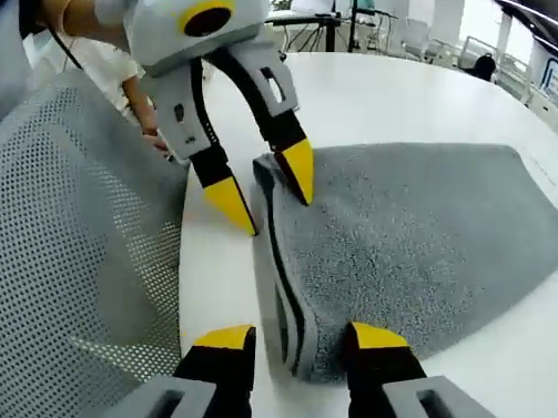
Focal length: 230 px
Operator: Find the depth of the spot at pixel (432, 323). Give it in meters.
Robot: Approx. 0.110 m.
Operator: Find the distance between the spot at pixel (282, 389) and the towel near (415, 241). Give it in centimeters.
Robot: Approx. 13.4 cm.
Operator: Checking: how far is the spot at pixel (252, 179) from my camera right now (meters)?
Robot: Approx. 0.214 m.
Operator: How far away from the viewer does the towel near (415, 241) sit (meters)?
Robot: Approx. 0.148 m.
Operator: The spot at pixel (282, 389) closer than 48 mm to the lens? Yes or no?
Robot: No.
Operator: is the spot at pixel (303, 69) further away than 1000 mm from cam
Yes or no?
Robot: No.
